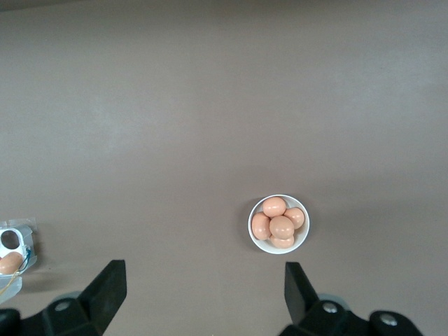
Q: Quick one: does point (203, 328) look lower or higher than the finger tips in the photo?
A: lower
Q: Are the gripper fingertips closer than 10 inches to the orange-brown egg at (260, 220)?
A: no
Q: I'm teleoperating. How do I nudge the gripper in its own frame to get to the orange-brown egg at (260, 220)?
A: 3.2 inches to the right / 3.2 inches down / 14.0 inches forward
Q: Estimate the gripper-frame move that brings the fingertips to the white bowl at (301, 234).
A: 6.4 inches to the right / 4.4 inches down / 14.1 inches forward
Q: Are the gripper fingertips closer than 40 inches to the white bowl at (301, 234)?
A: yes
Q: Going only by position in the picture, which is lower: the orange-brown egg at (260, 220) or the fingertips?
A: the fingertips
